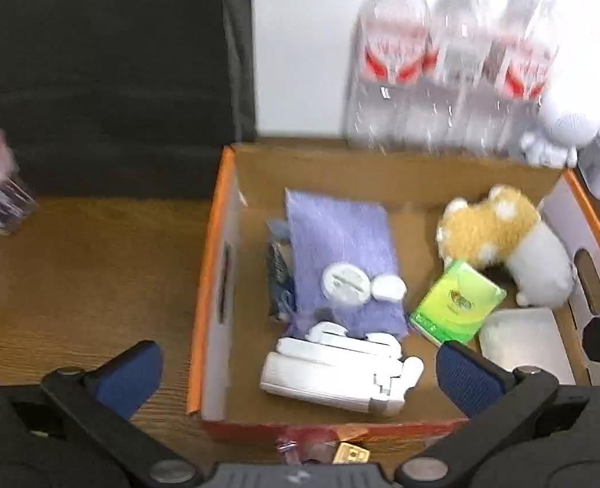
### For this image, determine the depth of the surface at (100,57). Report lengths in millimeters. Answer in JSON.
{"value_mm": 304}

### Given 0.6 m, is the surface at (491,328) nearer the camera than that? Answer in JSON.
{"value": true}

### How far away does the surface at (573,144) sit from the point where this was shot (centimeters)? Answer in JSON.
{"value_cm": 40.0}

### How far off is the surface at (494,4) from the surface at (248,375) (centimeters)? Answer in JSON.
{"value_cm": 41.0}

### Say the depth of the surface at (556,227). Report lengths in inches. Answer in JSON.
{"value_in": 15.1}

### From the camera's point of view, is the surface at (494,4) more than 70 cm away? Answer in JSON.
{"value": false}

